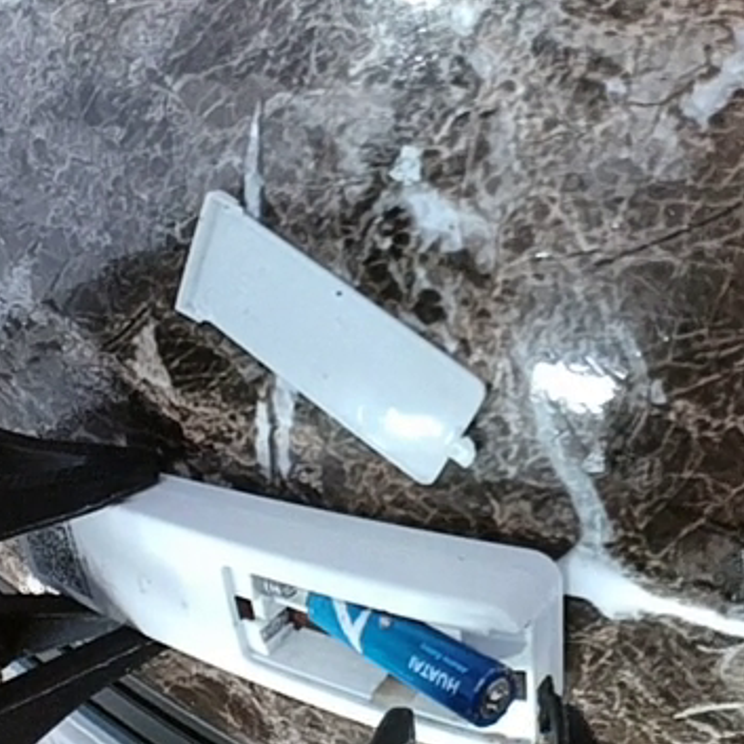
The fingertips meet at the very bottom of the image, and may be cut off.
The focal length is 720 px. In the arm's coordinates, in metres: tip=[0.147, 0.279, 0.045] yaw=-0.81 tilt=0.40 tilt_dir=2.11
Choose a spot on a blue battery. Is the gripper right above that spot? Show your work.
Blue battery: pixel (449, 673)
Going straight down, the gripper lands at: (511, 684)
Gap right in the picture ≈ -0.010 m
Gap up in the picture ≈ 0.001 m
Picture right, in the arm's axes = (cos(yaw), sin(yaw)) = (cos(-0.81), sin(-0.81)) = (0.689, -0.724)
Picture up, in the arm's axes = (-sin(yaw), cos(yaw)) = (0.724, 0.689)
Move = gap right · picture right + gap up · picture up = -0.010 · (0.689, -0.724) + 0.001 · (0.724, 0.689) = (-0.006, 0.008) m
Target = tip + move = (0.147, 0.279) + (-0.006, 0.008) = (0.141, 0.287) m
Length of the move = √((-0.006)² + 0.008²) = 0.010 m
Lined up (within 0.02 m)? 0.010 < 0.02, so yes
